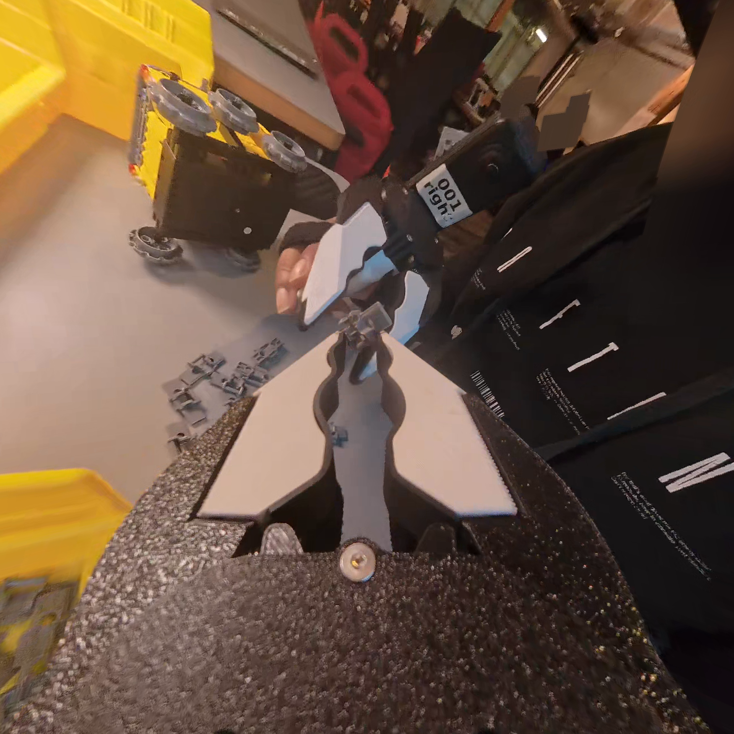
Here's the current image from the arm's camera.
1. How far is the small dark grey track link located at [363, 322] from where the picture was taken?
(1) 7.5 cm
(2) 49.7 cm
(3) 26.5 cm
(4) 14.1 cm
4
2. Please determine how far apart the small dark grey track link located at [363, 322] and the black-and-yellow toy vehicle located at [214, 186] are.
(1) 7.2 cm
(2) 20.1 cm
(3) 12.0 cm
2
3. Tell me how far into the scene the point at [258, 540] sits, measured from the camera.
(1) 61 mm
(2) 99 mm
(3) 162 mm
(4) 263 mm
1
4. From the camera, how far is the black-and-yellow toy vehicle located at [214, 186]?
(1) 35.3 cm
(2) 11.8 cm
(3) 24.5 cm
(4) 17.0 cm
3
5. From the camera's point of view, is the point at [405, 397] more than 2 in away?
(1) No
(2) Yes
2
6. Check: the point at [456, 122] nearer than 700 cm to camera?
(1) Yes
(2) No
1
